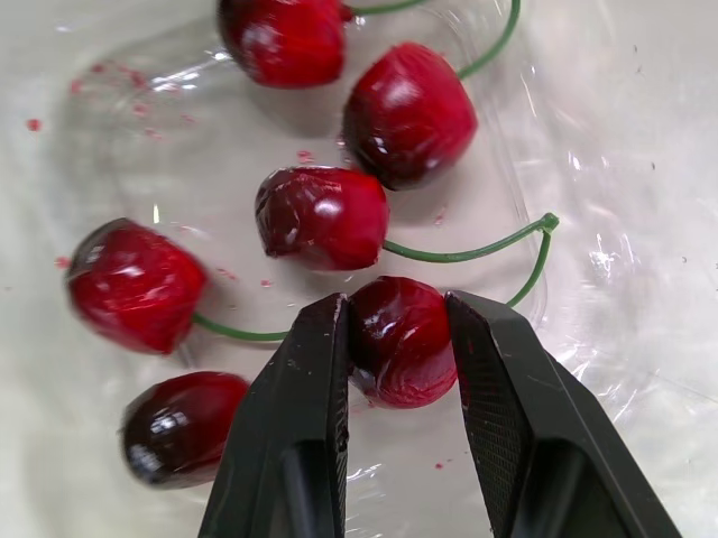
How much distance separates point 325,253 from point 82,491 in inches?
3.72

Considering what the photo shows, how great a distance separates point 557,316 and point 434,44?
3.16 inches

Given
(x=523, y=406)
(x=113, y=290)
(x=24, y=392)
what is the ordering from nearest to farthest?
1. (x=523, y=406)
2. (x=113, y=290)
3. (x=24, y=392)

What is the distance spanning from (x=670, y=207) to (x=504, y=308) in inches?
2.94

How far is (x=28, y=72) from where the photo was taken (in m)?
0.107

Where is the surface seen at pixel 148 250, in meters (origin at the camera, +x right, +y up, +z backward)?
(-0.048, 0.005, -0.098)

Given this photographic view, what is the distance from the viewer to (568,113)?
0.117 meters

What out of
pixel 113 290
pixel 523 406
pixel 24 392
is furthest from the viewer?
pixel 24 392

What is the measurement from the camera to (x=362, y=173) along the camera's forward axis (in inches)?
4.19

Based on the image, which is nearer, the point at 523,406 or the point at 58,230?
the point at 523,406

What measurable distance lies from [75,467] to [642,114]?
0.181m

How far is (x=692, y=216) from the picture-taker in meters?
0.123

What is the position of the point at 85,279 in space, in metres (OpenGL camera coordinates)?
(-0.059, -0.002, -0.092)

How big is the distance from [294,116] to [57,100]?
0.059 meters

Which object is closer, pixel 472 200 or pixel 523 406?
pixel 523 406

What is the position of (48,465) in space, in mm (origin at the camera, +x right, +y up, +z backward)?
(-83, -52, -115)

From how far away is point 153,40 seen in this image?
0.356 ft

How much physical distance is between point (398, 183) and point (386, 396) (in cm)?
4.9

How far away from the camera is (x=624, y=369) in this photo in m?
0.124

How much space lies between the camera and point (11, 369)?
0.112 m

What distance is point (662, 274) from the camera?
0.405 ft

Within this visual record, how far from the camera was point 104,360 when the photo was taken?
115 millimetres

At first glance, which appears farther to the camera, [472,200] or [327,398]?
[472,200]
